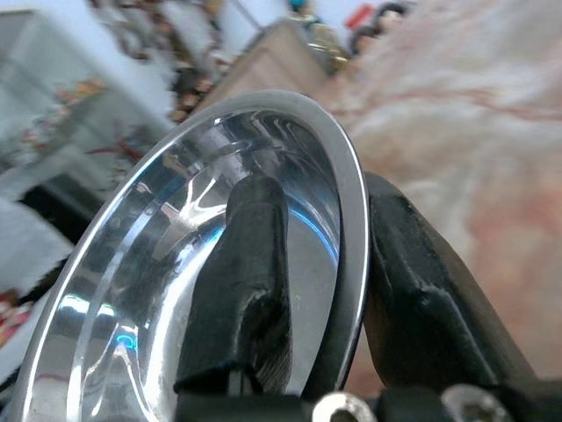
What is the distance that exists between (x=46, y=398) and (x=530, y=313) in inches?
7.92

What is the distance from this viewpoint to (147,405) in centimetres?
14.1

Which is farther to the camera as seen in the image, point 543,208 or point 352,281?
point 543,208

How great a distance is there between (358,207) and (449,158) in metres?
0.247

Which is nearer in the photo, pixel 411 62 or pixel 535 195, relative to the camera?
pixel 535 195

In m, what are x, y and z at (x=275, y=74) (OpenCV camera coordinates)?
(-0.012, -0.336, 0.897)

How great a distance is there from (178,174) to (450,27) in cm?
50.0

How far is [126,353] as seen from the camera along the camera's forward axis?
15.2 centimetres

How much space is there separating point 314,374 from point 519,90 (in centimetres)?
30.6

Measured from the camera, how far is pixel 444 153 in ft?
0.959

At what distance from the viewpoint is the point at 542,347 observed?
145 millimetres

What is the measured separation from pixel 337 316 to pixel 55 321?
0.134 m

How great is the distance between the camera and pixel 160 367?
15.0 cm

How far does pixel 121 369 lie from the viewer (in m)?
0.148

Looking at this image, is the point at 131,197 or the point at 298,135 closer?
the point at 298,135

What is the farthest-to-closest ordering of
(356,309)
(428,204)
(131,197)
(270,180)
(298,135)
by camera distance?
(428,204), (131,197), (298,135), (270,180), (356,309)

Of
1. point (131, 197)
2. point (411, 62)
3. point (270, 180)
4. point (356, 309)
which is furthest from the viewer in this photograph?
point (411, 62)

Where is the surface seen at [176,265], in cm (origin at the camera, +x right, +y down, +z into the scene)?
(-4.9, 2.8, 16.8)

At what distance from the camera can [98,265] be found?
6.23 inches

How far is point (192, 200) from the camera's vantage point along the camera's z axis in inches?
6.54

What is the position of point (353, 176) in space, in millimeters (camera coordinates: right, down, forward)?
(16, -7, 76)

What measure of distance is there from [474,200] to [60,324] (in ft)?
0.787

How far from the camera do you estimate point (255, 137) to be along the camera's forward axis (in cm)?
13.5
